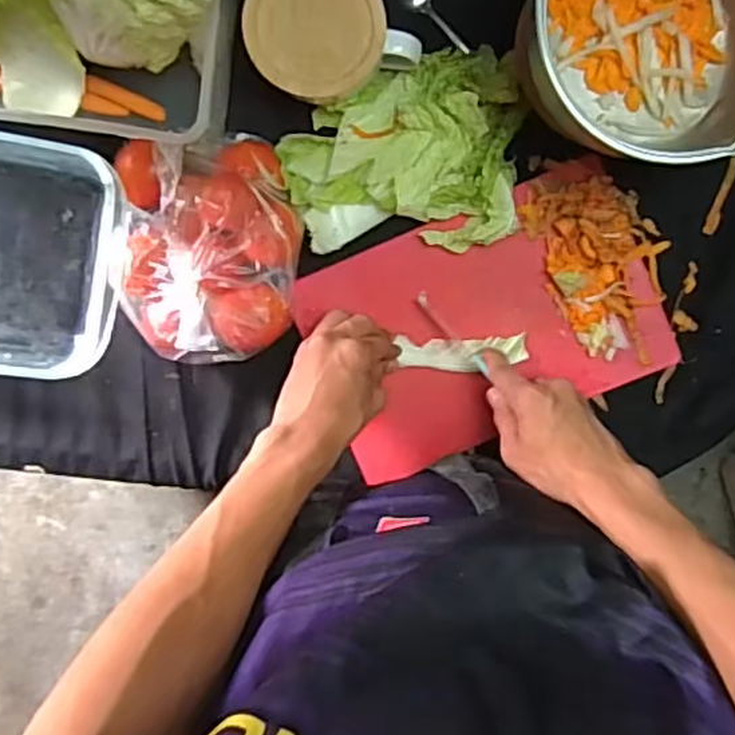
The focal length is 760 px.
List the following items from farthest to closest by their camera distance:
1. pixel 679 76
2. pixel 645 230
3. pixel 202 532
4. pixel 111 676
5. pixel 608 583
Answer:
pixel 645 230 > pixel 679 76 > pixel 202 532 > pixel 608 583 > pixel 111 676

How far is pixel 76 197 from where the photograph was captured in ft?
2.020

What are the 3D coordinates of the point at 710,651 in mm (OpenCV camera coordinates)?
(185, 149, 405)

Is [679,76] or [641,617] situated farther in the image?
[679,76]

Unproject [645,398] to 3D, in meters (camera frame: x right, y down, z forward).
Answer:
(0.239, 0.024, 0.627)

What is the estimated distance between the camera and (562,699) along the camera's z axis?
1.191ft

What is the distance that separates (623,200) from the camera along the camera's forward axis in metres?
0.582

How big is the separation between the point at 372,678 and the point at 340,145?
38.4 centimetres

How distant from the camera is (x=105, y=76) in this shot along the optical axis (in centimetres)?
57.3

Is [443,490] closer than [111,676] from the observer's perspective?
No

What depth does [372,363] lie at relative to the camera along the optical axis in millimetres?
562

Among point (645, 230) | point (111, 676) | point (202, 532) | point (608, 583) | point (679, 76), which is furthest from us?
point (645, 230)

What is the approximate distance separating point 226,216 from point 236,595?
0.849 feet

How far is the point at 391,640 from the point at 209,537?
0.132 metres

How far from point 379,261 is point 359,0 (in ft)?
0.653

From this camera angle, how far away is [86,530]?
137.6 cm

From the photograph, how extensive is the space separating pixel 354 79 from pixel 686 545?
14.94 inches

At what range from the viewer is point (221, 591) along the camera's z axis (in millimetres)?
426

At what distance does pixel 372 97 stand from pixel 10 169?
0.952 feet

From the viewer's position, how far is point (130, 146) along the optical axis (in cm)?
58.1

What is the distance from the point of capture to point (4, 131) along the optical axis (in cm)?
60.2

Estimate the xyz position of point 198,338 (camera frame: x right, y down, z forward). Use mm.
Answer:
(-119, -26, 572)

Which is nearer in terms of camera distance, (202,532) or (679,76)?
(202,532)
